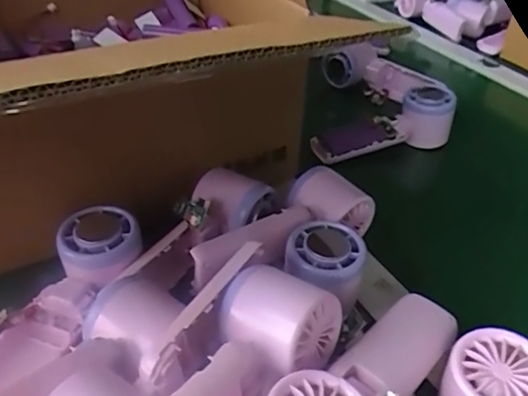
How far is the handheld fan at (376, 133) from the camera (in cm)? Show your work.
Opposite edges: (311, 137), (454, 116)
True size ≈ 15.8 cm
Apparent size = √((454 - 311)² + (137 - 116)²) = 145 px
Focal length ≈ 520 px
Depth = focal length · true size / apparent size = 520 · 15.8 / 145 = 56.7 cm
